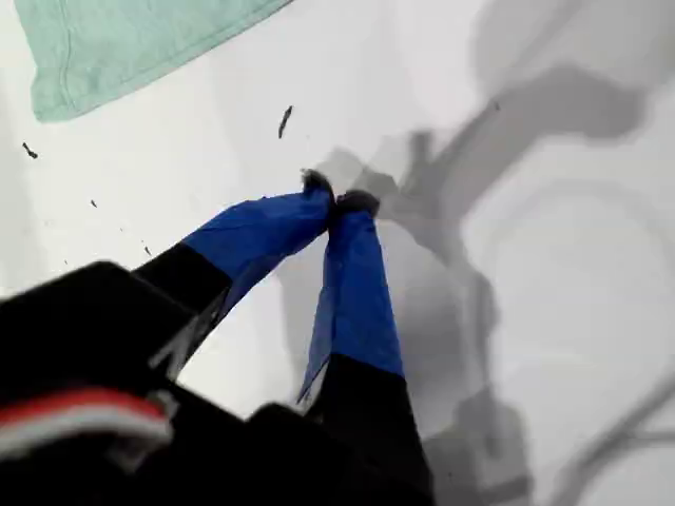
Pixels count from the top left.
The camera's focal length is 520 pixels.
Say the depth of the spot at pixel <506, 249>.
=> 15.9 cm
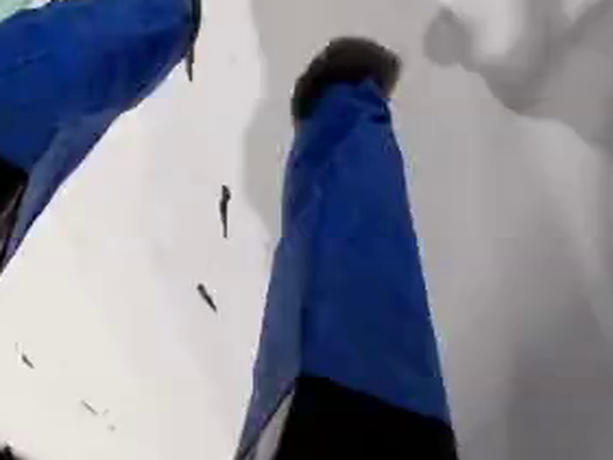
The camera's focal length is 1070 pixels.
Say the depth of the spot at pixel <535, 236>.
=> 17.1 cm
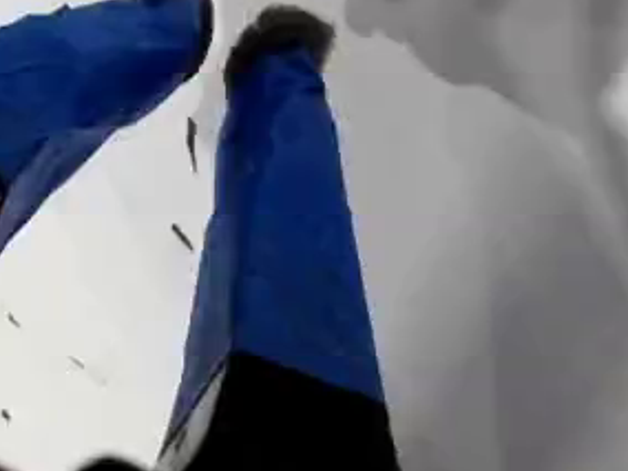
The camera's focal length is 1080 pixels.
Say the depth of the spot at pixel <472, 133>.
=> 16.2 cm
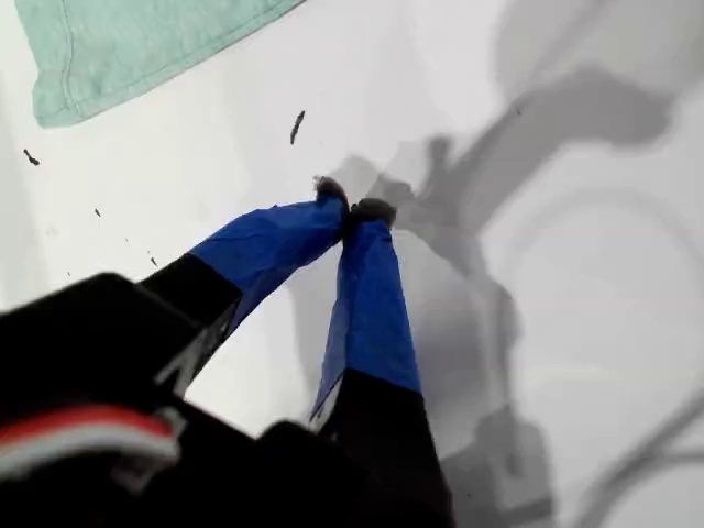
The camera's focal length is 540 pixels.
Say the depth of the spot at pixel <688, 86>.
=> 13.2 cm
